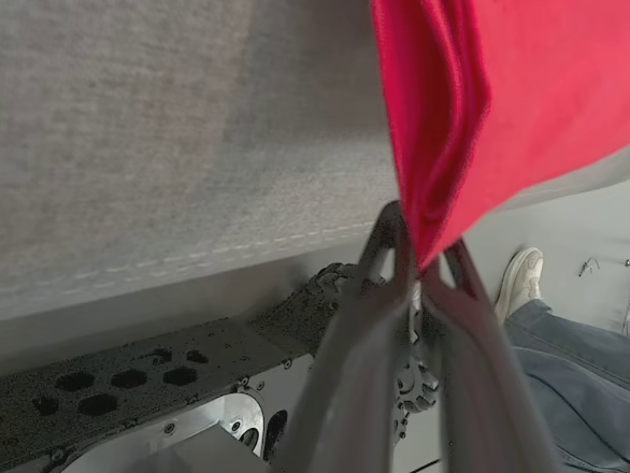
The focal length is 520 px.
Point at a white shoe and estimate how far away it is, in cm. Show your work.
Location: (519, 290)
Edge pixels: (515, 310), (533, 247)
Size in pixels = √((533 − 515)² + (310 − 247)²) = 66 px
Physical size ≈ 15.3 cm
Distance = focal length × physical size / size in pixels = 520 × 15.3 / 66 = 120.5 cm
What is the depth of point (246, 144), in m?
0.113
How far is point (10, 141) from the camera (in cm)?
7.7
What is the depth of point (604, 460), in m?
0.724
